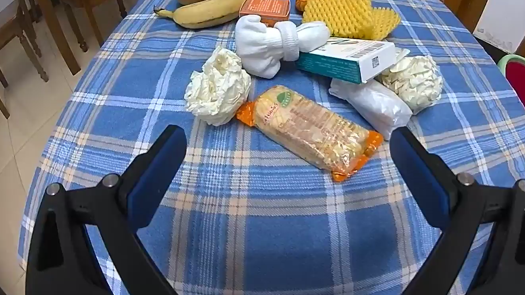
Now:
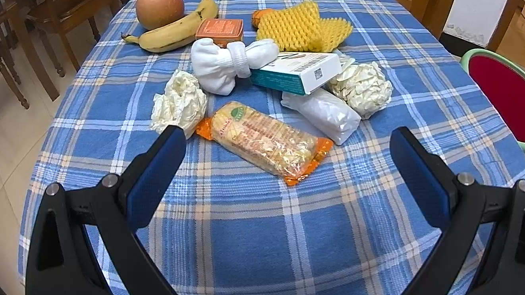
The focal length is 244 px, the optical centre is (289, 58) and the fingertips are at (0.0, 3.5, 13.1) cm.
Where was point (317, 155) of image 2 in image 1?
[367, 150]
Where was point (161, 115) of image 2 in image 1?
[199, 95]
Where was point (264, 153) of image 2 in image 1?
[313, 144]
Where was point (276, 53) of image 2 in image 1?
[327, 37]
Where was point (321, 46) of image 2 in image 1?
[372, 34]
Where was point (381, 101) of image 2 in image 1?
[433, 96]
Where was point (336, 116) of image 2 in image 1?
[392, 109]
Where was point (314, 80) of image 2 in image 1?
[371, 68]
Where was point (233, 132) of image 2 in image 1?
[279, 118]
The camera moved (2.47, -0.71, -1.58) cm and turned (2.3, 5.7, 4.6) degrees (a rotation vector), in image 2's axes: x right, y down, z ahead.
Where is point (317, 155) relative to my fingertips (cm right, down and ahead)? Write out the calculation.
In image 1: (367, 150)
Lens distortion: too large to triangulate
Depth ≈ 18.5 cm
Right of the camera ≈ 2.3 cm
Down from the camera ≈ 7.9 cm
From the fingertips = (right, down, depth) - fingertips = (2.3, 7.9, 18.5) - (0.0, 3.5, 13.1) = (2.3, 4.4, 5.4) cm
Between the fingers? no
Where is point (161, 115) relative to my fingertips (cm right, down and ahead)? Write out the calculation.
In image 1: (199, 95)
Lens distortion: too large to triangulate
Depth ≈ 17.5 cm
Right of the camera ≈ -10.4 cm
Down from the camera ≈ 4.6 cm
From the fingertips = (right, down, depth) - fingertips = (-10.4, 4.6, 17.5) - (0.0, 3.5, 13.1) = (-10.4, 1.1, 4.4) cm
Between the fingers? no
